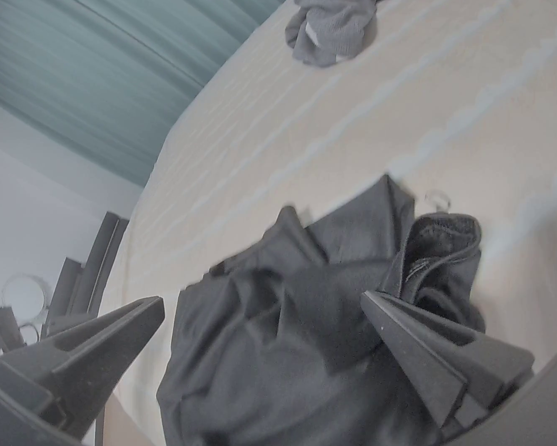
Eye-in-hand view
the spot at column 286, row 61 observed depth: 35.3 centimeters
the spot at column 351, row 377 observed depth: 10.1 centimeters
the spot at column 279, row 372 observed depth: 12.7 centimeters
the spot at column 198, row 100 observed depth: 102.6 centimeters
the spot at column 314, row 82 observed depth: 25.4 centimeters
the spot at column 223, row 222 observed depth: 28.3 centimeters
